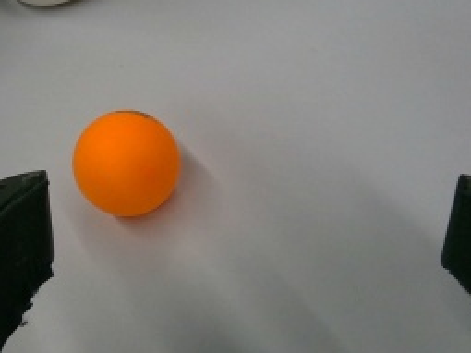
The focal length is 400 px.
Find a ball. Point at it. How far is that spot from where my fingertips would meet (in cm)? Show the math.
Where the fingertips would meet: pixel (238, 176), depth ≈ 11.2 cm
Ball: pixel (126, 161), depth ≈ 13.8 cm
Ahead = object depth - fingertip depth = 13.8 - 11.2 = 2.6 cm
Right of the fingertips ≈ -3.6 cm
Down from the fingertips ≈ -0.4 cm
Straight-line distance = √(ahead² + right² + down²) = √(2.6² + (-3.6)² + (-0.4)²) = 4.5 cm
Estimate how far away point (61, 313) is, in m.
0.141
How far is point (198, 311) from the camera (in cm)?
13.8
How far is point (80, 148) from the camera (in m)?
0.145
